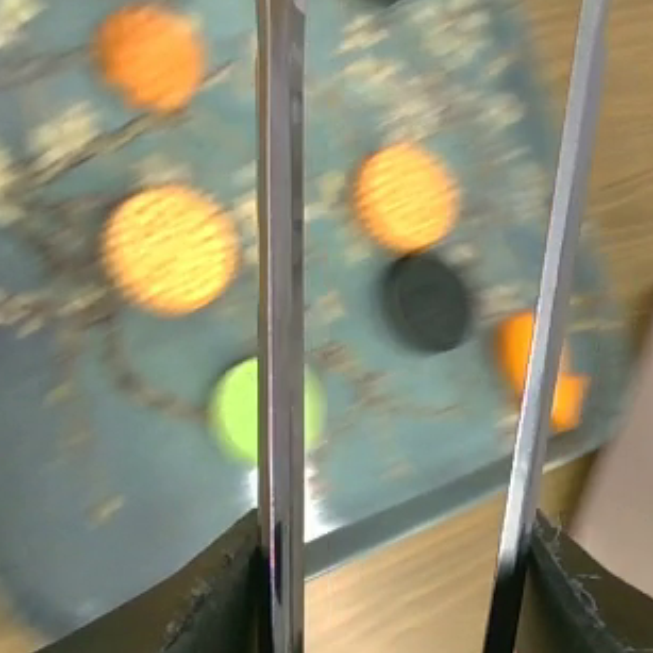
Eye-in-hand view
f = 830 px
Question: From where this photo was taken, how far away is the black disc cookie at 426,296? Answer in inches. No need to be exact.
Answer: The black disc cookie at 426,296 sits about 15 inches away.

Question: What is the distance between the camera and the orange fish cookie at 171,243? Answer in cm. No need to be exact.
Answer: Approximately 32 centimeters.

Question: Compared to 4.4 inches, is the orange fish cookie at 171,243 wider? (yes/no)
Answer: No

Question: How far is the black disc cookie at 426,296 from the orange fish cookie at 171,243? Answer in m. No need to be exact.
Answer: I get 0.11 meters.

